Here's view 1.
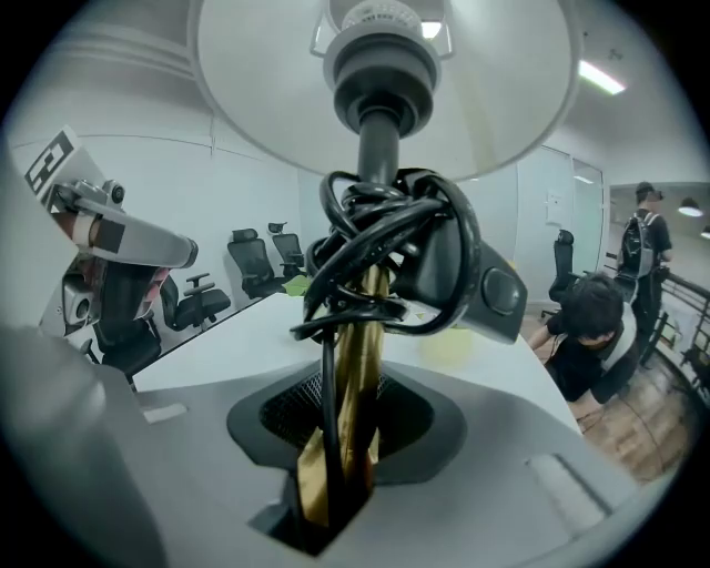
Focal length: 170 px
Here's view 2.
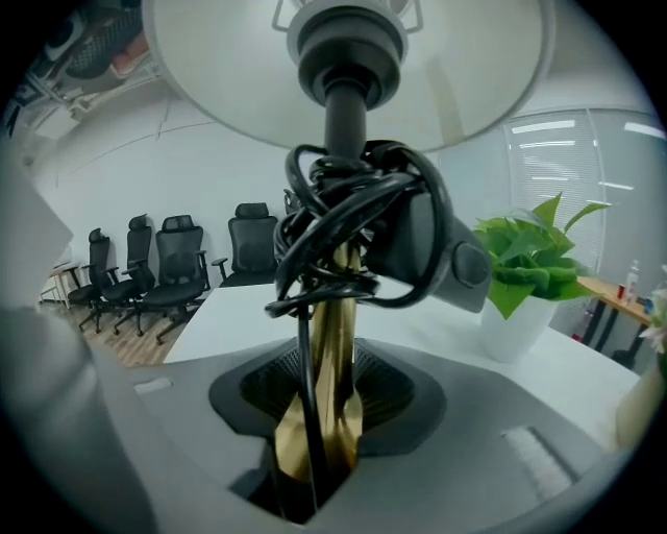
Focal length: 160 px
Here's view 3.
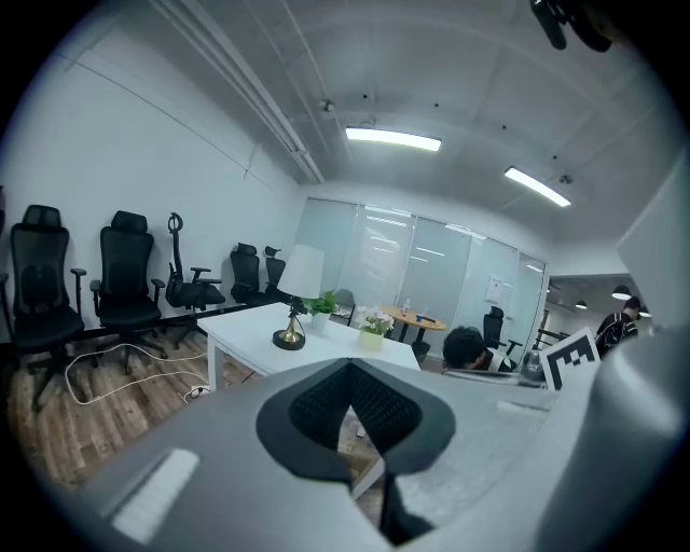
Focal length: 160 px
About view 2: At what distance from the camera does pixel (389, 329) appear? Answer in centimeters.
20.8

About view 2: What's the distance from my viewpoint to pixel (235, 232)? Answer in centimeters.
135.4

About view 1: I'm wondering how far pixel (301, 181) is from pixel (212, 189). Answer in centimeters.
132.5

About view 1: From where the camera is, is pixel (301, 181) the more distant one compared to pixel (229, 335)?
yes

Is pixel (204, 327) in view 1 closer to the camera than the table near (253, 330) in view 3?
no

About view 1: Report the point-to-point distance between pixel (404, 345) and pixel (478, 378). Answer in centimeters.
16.2

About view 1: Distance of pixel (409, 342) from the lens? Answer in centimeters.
35.4

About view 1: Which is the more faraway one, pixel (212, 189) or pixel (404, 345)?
pixel (212, 189)

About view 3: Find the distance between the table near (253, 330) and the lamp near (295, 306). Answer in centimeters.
21.8

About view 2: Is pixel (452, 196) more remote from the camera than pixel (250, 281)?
yes

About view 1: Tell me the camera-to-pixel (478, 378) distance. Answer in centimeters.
23.4

